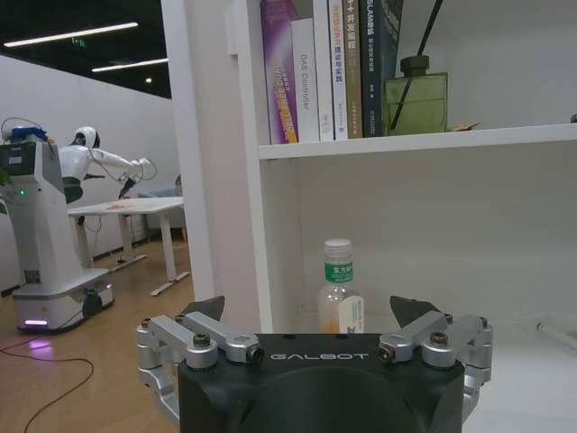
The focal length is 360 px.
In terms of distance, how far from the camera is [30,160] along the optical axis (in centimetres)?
225.2

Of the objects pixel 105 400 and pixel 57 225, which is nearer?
pixel 105 400

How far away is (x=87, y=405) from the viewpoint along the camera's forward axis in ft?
5.471

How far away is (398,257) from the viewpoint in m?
0.701

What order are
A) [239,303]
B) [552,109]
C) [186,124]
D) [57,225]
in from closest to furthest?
[552,109]
[186,124]
[239,303]
[57,225]

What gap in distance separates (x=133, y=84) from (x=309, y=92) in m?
6.888

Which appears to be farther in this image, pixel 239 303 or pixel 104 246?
pixel 104 246

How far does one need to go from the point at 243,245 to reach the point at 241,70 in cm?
40.8

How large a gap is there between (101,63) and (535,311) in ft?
23.758

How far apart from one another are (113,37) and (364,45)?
7476 mm

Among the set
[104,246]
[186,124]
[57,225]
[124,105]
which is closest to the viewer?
[186,124]

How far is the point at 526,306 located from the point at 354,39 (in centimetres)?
57.2

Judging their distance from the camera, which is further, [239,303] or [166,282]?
[166,282]

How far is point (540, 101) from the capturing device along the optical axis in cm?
59.5

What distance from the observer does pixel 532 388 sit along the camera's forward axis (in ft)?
1.570

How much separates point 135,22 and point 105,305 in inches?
209.44

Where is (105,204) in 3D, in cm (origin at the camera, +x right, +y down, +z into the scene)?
(-184.1, -17.2, 353.8)

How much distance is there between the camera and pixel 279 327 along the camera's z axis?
1.813 feet

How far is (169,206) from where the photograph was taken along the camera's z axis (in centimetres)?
318.3

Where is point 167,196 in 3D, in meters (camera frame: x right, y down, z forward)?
(-1.737, -0.359, 5.028)

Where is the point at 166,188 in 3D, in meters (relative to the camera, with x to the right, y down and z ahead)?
(-1.809, -0.477, 5.199)

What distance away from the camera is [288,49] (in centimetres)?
50.1

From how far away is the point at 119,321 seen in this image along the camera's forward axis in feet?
8.411
